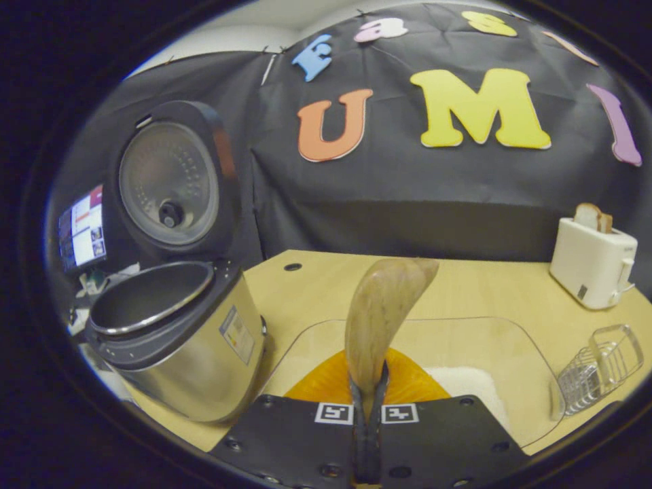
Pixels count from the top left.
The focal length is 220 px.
Operator: Please determine whether pixel x=288, y=176 is closer to the camera than pixel x=418, y=409.
Robot: No.
Operator: Please determine whether pixel x=515, y=396 is closer to the camera than pixel x=267, y=241.
Robot: Yes.
Operator: Please determine whether pixel x=543, y=276 is closer to the camera than pixel x=242, y=167.
Robot: Yes.
Operator: Need depth of pixel x=317, y=401 from the camera.
Robot: 7.5 centimeters.
Operator: What is the direct line distance between pixel x=267, y=241 and pixel x=242, y=167?
Robot: 45.7 centimeters.
Operator: Pixel x=543, y=276 and pixel x=515, y=396: distance?
Robot: 41.6 centimeters.
